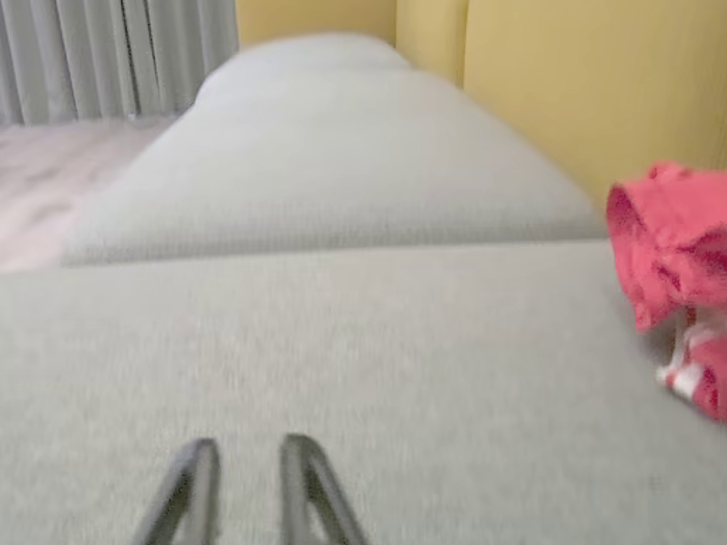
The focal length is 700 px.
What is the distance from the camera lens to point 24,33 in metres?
3.492

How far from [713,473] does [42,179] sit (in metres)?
2.543

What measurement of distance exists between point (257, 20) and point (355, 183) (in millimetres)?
2277

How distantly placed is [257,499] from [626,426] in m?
0.144

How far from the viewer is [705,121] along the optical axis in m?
0.638

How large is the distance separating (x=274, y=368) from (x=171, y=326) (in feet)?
0.245

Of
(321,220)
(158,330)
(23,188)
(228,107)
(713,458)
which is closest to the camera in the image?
(713,458)

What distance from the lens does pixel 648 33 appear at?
0.720 meters

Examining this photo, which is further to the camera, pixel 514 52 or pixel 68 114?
pixel 68 114

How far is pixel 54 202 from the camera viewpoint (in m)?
2.118

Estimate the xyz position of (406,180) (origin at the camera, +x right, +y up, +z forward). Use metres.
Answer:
(0.038, 0.086, 0.722)

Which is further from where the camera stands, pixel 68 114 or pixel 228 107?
pixel 68 114

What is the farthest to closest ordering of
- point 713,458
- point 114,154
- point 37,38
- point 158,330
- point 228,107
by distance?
point 37,38 > point 114,154 > point 228,107 > point 158,330 > point 713,458

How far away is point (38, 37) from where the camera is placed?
350.0 centimetres

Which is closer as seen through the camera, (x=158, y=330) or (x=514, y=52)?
(x=158, y=330)

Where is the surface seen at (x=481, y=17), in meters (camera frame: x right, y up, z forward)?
(0.212, 0.474, 1.479)

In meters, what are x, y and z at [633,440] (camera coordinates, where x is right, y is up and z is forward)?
(0.098, -0.062, 0.268)

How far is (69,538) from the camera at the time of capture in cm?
20.8

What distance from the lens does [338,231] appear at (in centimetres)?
65.8

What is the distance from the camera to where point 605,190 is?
0.783 metres

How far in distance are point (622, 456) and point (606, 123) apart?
1.974 feet

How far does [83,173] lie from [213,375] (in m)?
2.362

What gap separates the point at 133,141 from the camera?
115.95 inches
